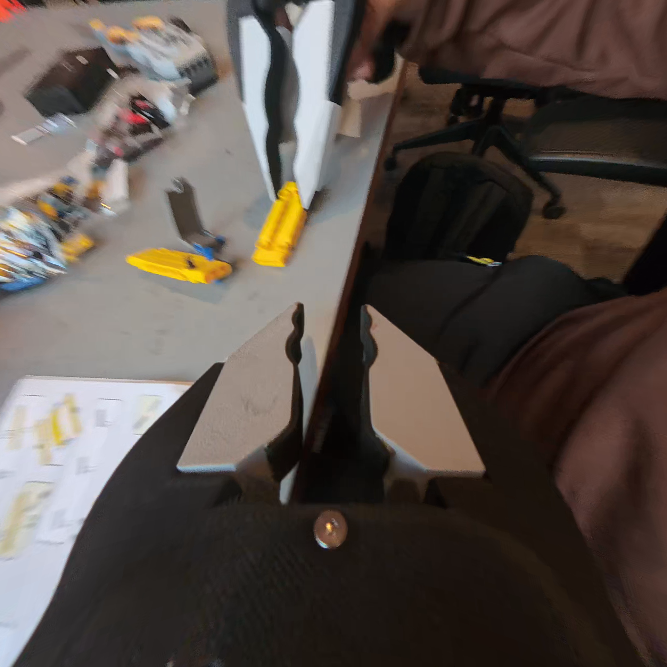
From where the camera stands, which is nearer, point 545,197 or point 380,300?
point 380,300

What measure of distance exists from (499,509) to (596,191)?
1.521 metres

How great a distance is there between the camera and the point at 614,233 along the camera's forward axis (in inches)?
38.74

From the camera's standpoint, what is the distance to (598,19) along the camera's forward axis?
189 mm

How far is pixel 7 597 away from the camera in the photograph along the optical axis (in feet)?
0.425

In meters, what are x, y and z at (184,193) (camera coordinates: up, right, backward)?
(0.097, -0.103, -0.194)

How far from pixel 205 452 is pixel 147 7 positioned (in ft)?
2.455

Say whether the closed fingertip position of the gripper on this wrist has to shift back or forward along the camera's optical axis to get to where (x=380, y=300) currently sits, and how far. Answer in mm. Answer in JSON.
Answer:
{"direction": "forward", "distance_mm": 130}

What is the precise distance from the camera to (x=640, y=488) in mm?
111

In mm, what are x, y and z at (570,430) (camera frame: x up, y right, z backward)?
(-50, 121, -142)

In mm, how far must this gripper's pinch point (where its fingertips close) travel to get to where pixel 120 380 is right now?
144

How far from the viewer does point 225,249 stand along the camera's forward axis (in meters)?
0.215

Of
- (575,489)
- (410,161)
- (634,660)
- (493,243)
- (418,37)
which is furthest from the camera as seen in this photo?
(410,161)

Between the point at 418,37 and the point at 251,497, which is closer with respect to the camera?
the point at 251,497

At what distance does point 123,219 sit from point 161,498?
0.892 feet

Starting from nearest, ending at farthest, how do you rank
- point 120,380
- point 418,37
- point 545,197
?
point 120,380 < point 418,37 < point 545,197

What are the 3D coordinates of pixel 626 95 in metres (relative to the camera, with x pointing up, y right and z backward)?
(0.183, 0.226, -0.215)

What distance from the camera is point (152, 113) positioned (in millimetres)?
292

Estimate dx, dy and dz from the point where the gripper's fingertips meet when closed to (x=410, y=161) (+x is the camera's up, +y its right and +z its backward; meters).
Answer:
(0.731, 0.332, -1.061)

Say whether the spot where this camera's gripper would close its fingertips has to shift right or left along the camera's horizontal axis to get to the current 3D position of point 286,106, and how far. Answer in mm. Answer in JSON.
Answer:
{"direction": "left", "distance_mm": 34}

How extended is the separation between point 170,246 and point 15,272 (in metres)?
0.107

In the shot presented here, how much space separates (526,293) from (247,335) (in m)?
0.229

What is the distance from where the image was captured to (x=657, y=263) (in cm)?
30.0

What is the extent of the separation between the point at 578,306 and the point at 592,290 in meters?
0.029

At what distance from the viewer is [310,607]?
0.041 metres

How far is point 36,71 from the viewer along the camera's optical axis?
399mm

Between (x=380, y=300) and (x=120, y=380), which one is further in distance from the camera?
(x=380, y=300)
